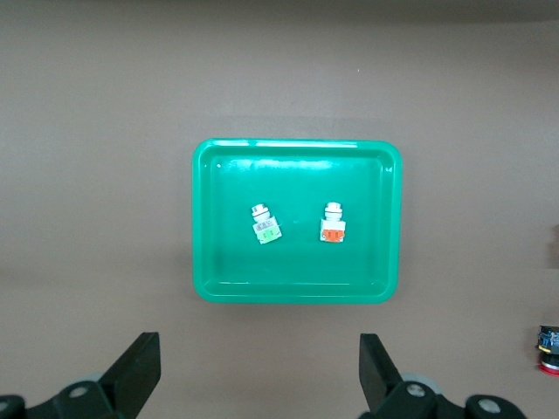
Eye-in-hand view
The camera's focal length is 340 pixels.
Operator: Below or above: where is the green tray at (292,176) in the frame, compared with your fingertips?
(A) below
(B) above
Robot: (B)
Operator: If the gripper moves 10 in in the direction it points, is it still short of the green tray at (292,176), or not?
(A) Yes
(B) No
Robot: (A)
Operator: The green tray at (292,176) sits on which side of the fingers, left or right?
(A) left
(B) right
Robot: (B)
